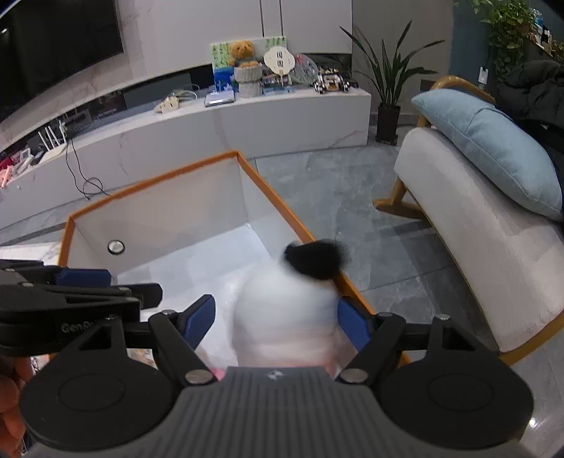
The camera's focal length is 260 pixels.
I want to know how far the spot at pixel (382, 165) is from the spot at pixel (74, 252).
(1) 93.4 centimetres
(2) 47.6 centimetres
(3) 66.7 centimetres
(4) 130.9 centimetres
(4) 130.9 centimetres

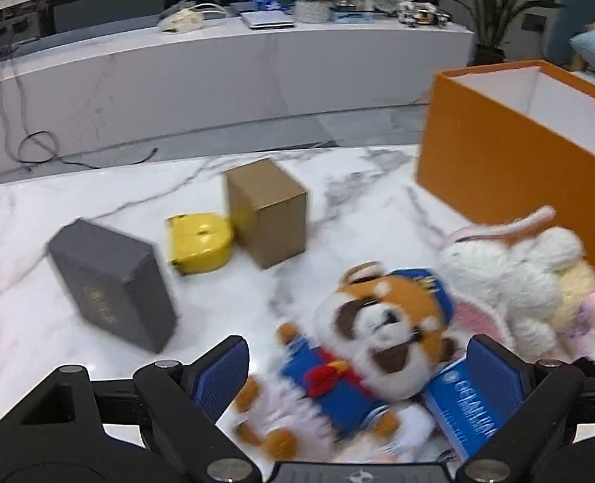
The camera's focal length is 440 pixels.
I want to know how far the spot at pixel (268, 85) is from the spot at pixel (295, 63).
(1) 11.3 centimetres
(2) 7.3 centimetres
(1) 11.3 centimetres

